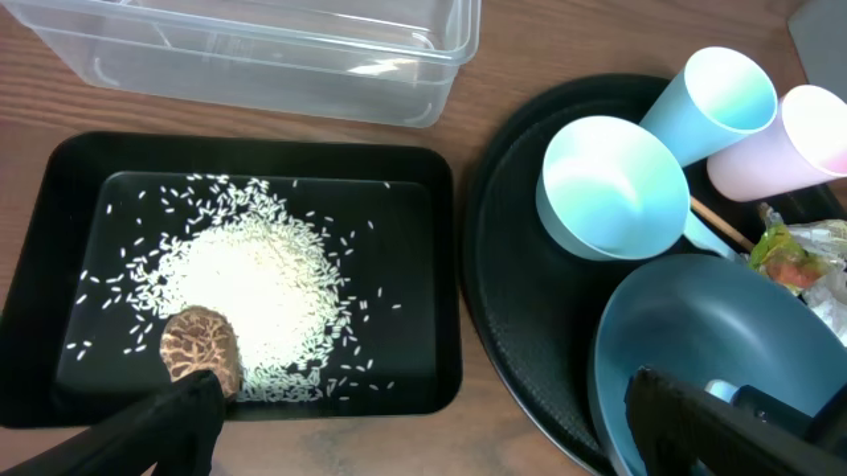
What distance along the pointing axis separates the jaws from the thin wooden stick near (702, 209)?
27.9 centimetres

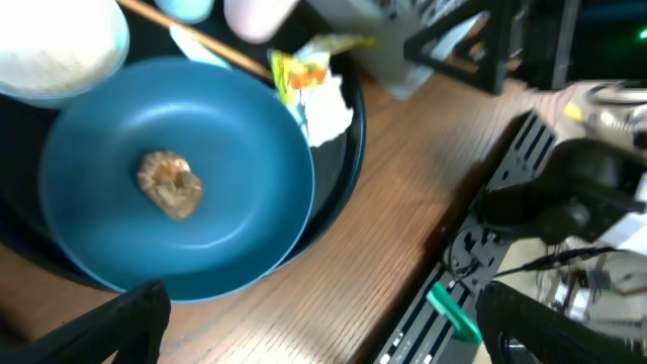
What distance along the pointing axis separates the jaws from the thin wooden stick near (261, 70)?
29.7 centimetres

